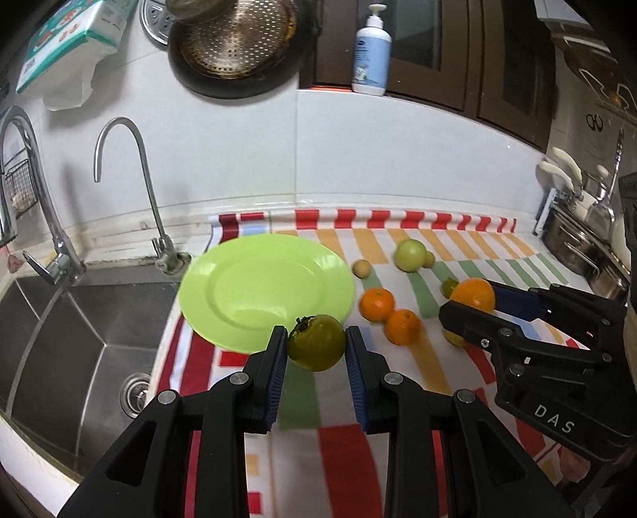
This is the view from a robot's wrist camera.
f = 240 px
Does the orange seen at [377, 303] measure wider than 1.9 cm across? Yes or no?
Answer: Yes.
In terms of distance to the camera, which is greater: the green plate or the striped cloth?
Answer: green plate
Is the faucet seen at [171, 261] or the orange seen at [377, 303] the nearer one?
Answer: orange
